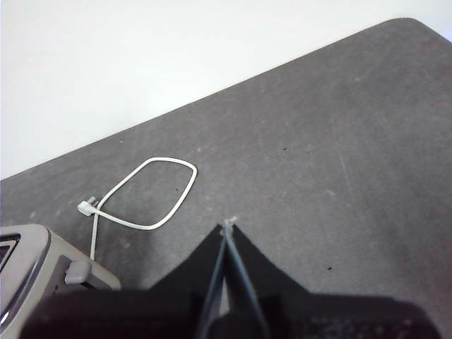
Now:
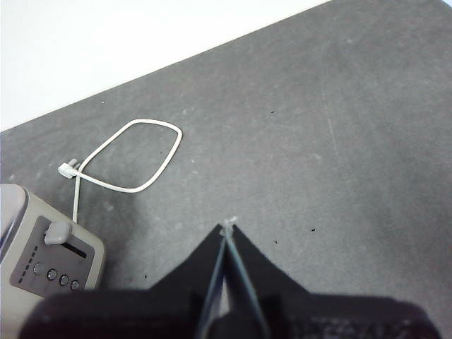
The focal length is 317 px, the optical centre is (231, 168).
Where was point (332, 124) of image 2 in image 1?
[345, 160]
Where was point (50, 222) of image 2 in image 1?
[70, 261]
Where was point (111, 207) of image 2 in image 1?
[128, 244]
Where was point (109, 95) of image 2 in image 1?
[128, 135]
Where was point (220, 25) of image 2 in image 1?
[232, 67]
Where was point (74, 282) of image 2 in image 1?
hidden
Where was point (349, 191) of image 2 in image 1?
[365, 228]
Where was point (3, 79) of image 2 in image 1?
[28, 121]
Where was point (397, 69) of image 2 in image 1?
[406, 106]
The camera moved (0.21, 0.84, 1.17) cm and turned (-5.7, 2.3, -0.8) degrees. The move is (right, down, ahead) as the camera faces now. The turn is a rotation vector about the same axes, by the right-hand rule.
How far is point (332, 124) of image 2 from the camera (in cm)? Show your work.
Same point in image 1: (345, 160)
Lens distortion: small
Corrected for the turn = (345, 160) rotated by (5.7, -2.3, 0.8) degrees = (332, 130)
Disparity in y = 130 − 124 = 6 px, too small to triangulate
Estimated depth ≈ 51.1 cm
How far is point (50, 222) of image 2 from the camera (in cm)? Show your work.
Same point in image 1: (70, 261)
Lens distortion: small
Corrected for the turn = (70, 261) rotated by (5.7, -2.3, 0.8) degrees = (57, 227)
Disparity in x = 57 − 50 = 7 px, too small to triangulate
Estimated depth ≈ 39.1 cm
